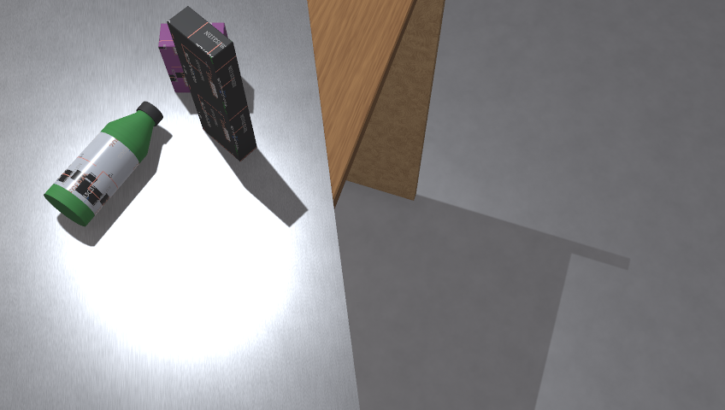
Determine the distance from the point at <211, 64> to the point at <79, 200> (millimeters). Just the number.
229

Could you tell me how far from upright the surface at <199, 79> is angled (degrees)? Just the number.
0

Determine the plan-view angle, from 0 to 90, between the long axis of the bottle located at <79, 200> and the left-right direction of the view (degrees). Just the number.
58

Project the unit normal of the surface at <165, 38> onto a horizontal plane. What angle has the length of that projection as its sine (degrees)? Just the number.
0

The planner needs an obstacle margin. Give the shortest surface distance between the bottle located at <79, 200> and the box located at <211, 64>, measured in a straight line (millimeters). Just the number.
43

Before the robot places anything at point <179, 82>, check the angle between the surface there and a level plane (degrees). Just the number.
90

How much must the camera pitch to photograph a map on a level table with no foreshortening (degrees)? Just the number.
26

